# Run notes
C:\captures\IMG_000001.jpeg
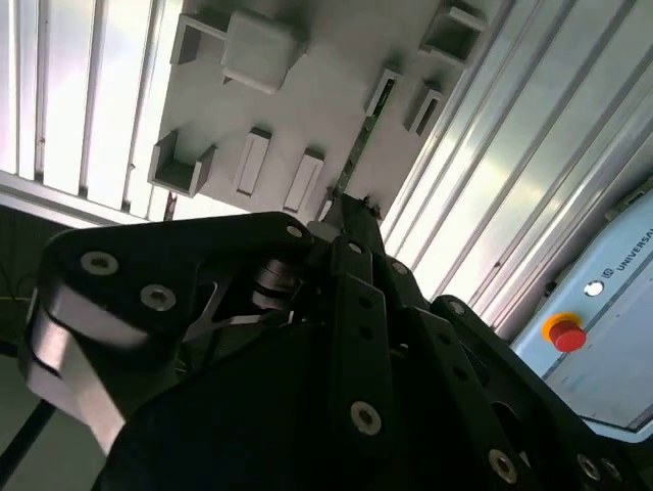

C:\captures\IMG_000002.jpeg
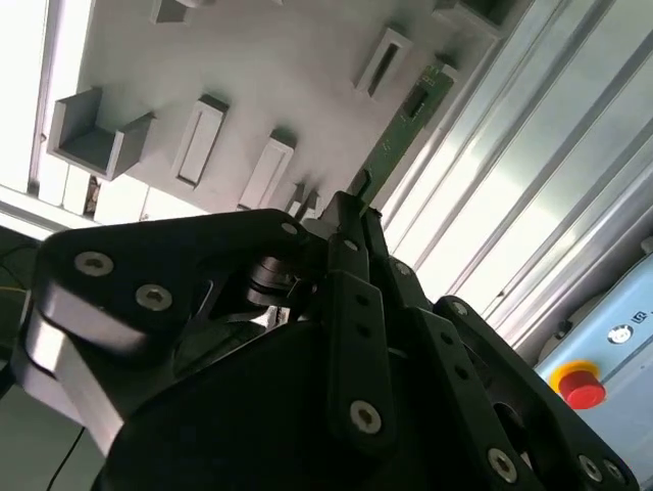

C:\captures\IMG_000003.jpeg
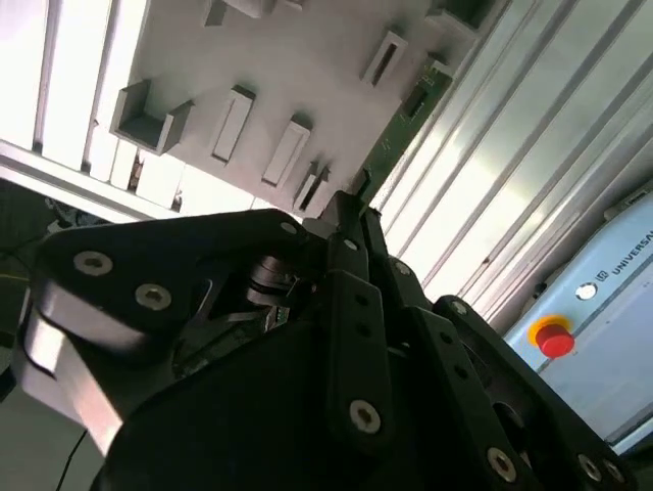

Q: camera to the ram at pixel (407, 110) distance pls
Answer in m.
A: Somewhere near 0.158 meters.
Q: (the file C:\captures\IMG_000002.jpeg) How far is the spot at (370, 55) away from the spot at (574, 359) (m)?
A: About 0.266 meters, straight-line.
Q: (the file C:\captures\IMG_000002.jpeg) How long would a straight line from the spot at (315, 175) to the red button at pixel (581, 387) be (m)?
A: Roughly 0.250 meters.
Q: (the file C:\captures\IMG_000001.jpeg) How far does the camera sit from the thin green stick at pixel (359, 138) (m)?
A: The depth is 0.332 meters.
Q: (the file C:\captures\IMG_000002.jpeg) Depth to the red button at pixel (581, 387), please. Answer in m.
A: Approximately 0.297 meters.
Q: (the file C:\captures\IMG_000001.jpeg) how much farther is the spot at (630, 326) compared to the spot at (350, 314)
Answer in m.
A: About 0.304 meters.
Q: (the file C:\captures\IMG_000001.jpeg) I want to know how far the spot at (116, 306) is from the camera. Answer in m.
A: I'd estimate 0.067 meters.
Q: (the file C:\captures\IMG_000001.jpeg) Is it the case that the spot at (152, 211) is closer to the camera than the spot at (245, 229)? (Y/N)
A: N
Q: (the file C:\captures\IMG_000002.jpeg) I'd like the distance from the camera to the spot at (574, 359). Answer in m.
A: It's 0.305 meters away.
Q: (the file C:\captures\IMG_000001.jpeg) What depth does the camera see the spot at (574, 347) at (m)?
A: It's roughly 0.372 meters from the lens.
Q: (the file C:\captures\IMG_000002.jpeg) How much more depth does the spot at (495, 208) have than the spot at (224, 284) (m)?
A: The spot at (495, 208) is farther by 0.184 meters.
